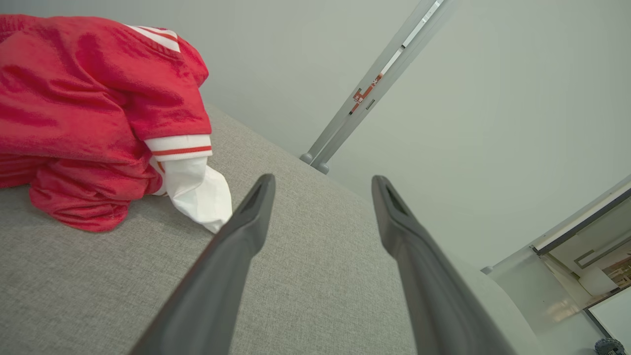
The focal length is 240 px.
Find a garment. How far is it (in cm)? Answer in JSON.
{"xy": [104, 112], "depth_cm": 16.2}
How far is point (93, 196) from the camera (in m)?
0.170
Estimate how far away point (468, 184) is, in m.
0.851
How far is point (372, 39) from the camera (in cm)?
62.7
